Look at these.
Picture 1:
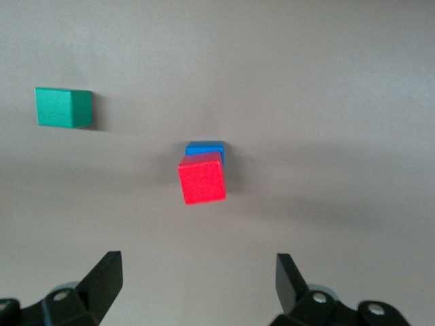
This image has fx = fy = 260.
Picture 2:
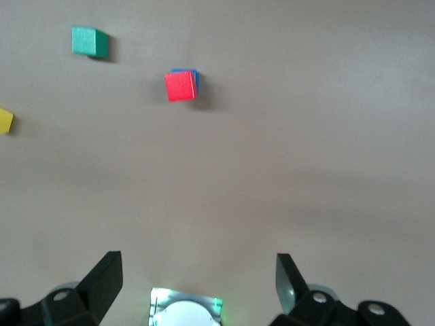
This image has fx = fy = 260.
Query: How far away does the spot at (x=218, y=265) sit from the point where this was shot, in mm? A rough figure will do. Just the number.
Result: 682
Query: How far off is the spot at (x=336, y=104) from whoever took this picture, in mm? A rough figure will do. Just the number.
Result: 561
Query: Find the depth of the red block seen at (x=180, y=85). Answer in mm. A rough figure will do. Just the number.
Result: 482
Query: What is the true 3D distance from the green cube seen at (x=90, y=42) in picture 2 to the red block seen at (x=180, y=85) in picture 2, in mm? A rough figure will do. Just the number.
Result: 204
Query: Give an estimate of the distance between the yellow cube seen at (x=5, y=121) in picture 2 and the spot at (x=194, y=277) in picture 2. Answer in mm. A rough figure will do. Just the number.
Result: 586
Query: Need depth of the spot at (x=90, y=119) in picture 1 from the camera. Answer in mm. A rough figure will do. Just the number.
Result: 382
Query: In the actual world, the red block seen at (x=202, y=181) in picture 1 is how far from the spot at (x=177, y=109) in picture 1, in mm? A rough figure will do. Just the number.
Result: 129
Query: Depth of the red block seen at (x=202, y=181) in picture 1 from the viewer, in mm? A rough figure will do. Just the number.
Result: 306
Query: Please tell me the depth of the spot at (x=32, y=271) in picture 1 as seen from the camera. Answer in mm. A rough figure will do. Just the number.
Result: 465
